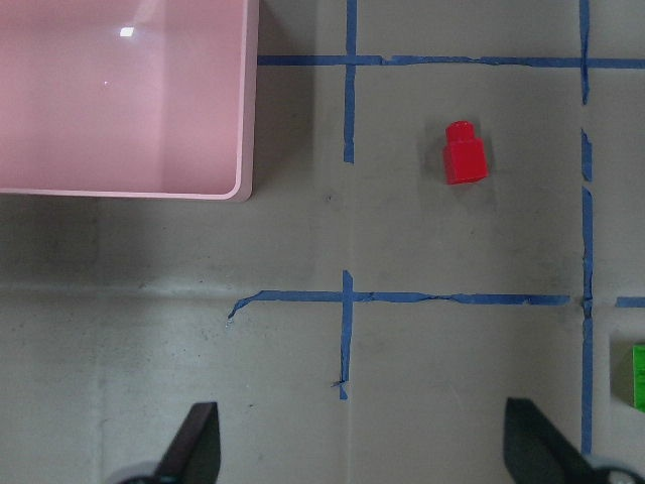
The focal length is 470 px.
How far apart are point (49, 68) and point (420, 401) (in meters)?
0.504

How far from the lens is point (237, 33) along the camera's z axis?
0.473m

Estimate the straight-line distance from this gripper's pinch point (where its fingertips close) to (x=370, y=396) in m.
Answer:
0.321

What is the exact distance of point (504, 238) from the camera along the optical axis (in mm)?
466

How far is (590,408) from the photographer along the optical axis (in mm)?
461

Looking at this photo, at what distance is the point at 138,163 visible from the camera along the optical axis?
0.473m

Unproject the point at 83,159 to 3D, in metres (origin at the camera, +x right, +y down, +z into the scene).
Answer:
(-0.244, -0.083, 0.474)

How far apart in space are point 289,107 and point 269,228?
4.88 inches

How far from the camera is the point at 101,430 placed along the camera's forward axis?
0.469 meters

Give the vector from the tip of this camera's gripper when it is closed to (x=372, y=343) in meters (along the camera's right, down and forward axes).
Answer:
(0.036, 0.043, 0.306)

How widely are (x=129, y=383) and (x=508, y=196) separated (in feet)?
1.387

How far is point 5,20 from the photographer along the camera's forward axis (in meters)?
0.477

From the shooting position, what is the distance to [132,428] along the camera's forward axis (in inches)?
18.43

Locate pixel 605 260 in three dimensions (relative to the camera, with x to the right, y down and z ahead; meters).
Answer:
(0.278, 0.018, 0.464)

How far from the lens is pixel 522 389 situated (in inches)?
18.21

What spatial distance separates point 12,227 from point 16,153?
0.075 meters

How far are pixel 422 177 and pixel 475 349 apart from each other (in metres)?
0.178

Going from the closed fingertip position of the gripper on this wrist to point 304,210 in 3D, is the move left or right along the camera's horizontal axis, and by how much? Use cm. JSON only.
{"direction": "left", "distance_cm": 3.2}

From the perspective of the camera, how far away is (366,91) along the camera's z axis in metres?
0.473

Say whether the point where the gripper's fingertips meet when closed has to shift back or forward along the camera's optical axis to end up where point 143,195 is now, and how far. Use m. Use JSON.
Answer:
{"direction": "forward", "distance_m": 0.224}

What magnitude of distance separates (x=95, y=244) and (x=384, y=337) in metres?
0.306

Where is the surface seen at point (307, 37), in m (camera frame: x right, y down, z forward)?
(-0.017, -0.207, 0.475)
